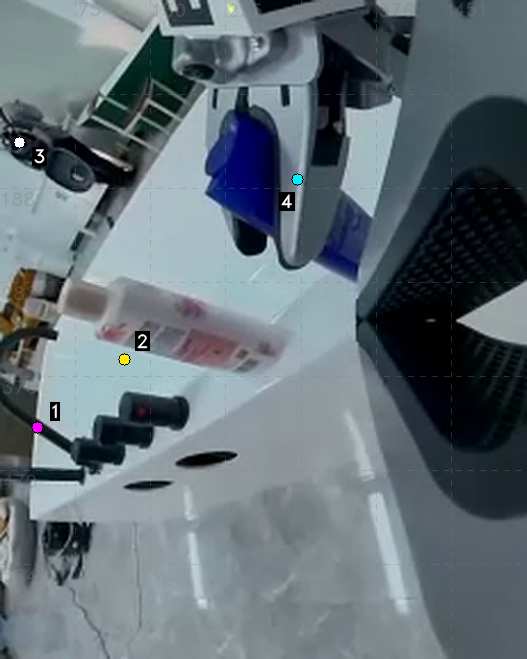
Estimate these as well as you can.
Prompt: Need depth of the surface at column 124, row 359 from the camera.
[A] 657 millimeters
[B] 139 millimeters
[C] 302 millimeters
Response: [A] 657 millimeters

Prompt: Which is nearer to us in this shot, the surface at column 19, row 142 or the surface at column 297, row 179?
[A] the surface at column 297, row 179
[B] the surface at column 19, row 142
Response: [A] the surface at column 297, row 179

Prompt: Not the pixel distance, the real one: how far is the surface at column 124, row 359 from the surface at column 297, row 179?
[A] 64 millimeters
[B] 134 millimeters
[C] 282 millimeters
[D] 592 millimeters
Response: [D] 592 millimeters

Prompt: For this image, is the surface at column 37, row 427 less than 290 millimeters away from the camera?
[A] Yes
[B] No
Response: [B] No

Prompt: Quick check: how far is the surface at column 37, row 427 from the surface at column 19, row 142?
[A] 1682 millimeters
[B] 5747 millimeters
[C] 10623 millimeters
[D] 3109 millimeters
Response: [D] 3109 millimeters

